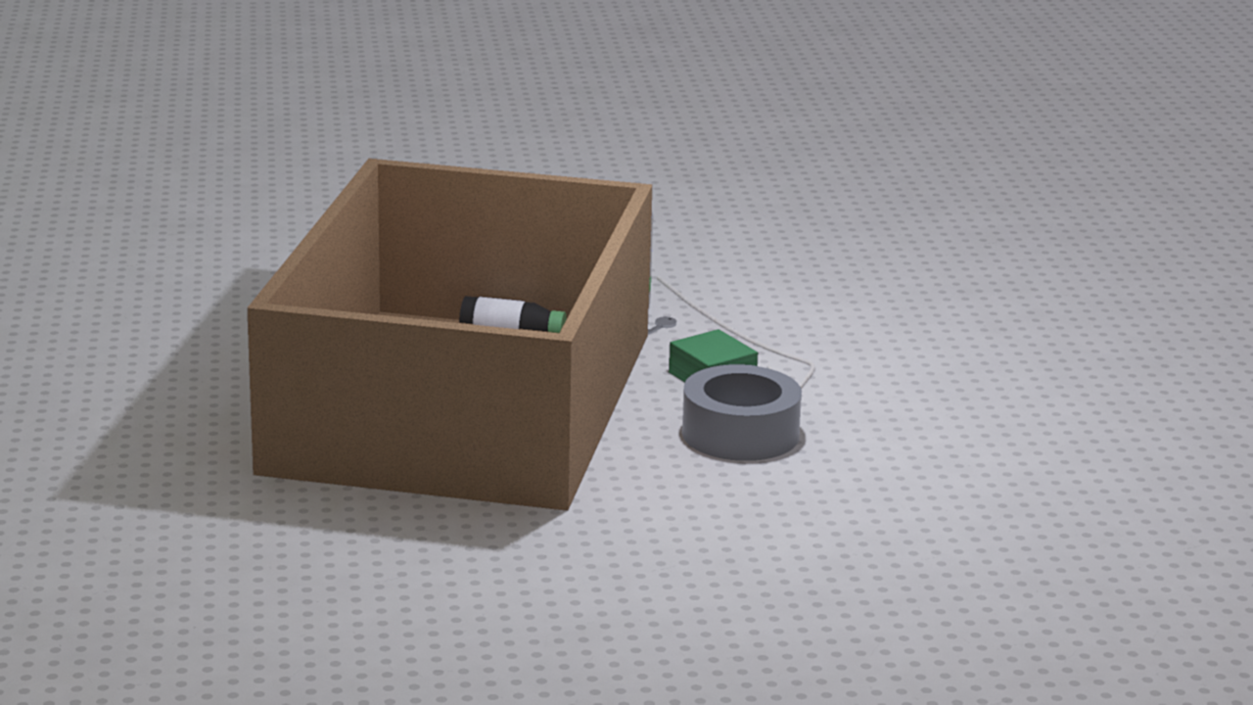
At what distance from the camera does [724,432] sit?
253.8 centimetres

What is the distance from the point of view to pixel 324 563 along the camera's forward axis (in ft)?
7.695

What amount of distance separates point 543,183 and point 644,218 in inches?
4.54

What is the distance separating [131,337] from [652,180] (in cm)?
73.1

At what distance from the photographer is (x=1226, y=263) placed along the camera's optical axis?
3.027m

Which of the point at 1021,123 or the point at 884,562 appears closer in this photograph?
the point at 884,562

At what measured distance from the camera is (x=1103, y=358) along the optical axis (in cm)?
278.2

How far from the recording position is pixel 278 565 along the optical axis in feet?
7.678

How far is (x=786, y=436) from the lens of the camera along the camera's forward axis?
2557mm

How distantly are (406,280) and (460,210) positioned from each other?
10.3 centimetres

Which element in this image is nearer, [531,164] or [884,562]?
[884,562]

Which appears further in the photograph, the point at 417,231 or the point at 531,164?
the point at 531,164

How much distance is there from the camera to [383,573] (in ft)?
7.652

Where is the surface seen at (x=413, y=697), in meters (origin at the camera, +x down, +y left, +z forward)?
(0.277, 0.171, 2.149)

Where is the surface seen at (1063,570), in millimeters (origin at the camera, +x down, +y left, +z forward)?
(192, -386, 2368)

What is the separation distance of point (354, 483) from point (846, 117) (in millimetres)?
1185

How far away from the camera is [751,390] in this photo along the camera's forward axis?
2620mm

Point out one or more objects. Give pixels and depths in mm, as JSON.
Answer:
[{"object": "bottle", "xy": [510, 314], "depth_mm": 2750}]
